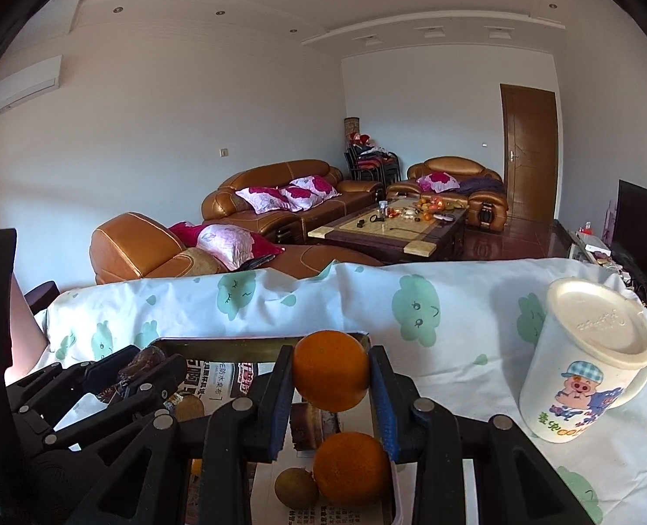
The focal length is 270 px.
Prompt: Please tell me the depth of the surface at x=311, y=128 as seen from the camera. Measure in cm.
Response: 362.5 centimetres

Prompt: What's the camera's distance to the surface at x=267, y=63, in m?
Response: 2.740 metres

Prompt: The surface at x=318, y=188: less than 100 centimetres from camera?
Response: no

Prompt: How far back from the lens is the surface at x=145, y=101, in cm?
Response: 174.1 centimetres

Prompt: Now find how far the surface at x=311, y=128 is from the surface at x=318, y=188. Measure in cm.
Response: 131.6 centimetres

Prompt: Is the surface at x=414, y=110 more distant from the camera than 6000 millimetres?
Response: no

